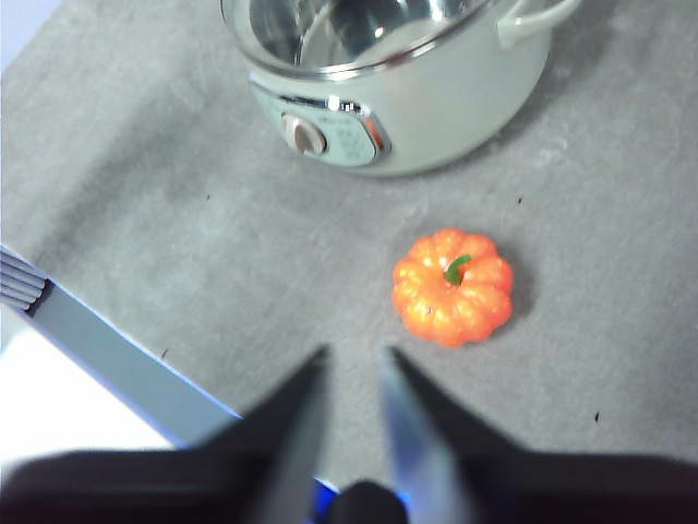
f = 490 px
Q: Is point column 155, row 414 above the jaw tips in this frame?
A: No.
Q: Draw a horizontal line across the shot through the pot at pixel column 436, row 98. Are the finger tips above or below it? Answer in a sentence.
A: The finger tips appear below the pot at pixel column 436, row 98 in the shot.
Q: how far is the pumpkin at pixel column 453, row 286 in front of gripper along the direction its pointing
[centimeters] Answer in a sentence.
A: The forward distance from the fingertips along the gripper's axis to the pumpkin at pixel column 453, row 286 is 18.4 centimeters.
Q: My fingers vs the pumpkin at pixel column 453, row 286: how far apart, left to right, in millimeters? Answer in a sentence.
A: Measured sideways from the fingers, the position of the pumpkin at pixel column 453, row 286 is 64 millimeters to the right.
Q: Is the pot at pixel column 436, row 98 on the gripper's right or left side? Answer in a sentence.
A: The pot at pixel column 436, row 98 lies to the gripper's right.
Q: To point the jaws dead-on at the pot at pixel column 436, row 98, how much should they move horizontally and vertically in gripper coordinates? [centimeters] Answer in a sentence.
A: The alignment correction needed for the pot at pixel column 436, row 98 in gripper coordinates is 5.4 centimeters to the right and 5.4 centimeters up.
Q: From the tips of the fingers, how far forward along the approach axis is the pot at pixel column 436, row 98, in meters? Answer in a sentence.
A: The axial distance from the jaws to the pot at pixel column 436, row 98 is 0.234 meters.
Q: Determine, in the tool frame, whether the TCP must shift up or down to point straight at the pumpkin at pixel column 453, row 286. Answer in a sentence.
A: For pointing at the pumpkin at pixel column 453, row 286, the required vertical shift in the gripper's own frame is down.
